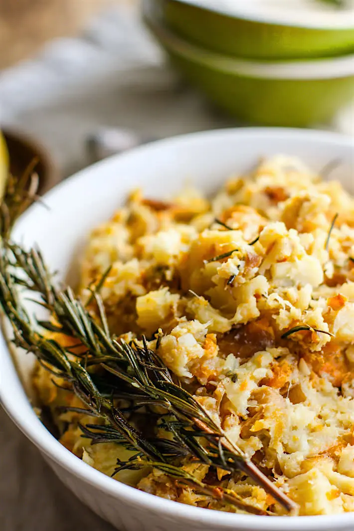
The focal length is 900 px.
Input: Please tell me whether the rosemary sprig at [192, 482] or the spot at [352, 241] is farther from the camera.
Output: The spot at [352, 241]
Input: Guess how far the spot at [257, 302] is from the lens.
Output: ~42.6cm
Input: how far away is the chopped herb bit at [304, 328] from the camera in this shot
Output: ~41.4cm
